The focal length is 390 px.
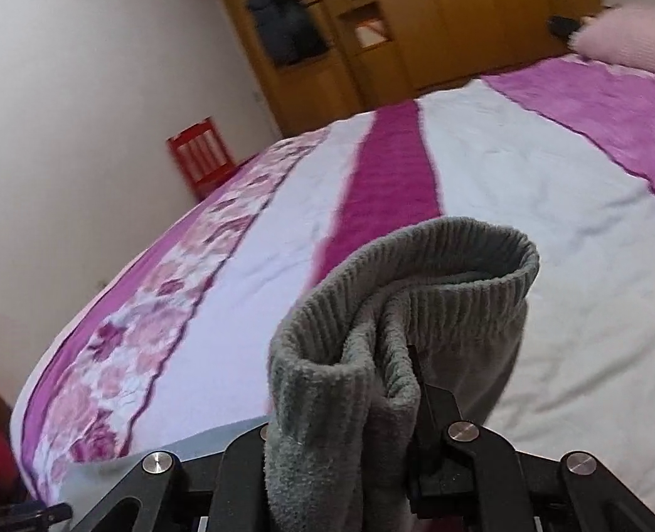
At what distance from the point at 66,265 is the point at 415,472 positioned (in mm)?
2046

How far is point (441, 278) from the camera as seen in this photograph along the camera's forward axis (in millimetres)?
107

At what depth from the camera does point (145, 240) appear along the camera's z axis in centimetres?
211.4

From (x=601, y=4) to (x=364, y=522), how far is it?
3.21 m

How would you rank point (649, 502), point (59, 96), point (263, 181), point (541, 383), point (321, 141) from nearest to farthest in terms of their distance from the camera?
point (649, 502) < point (541, 383) < point (263, 181) < point (321, 141) < point (59, 96)

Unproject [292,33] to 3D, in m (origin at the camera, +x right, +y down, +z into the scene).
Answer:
(-0.361, -2.021, 2.931)

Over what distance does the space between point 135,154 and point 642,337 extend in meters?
2.49

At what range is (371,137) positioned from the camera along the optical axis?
1.06 m

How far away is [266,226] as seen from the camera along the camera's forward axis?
2.471 ft

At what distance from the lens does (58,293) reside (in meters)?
1.55

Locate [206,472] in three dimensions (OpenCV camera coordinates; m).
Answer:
(-0.027, 0.045, 0.073)

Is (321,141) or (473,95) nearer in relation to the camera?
(473,95)

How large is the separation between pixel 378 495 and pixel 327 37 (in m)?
3.62

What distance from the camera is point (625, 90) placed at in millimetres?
635

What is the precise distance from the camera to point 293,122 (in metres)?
3.62

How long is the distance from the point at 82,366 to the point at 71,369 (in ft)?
0.09

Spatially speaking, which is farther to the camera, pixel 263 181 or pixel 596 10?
pixel 596 10

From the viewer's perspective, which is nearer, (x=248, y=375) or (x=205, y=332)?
(x=248, y=375)

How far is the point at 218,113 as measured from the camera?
293.0 cm

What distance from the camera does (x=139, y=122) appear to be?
2170 millimetres

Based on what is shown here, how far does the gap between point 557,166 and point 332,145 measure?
0.78 meters

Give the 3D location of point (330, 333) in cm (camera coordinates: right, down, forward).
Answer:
(0.1, 1.5, 8.4)

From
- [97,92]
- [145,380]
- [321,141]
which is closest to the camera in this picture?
[145,380]
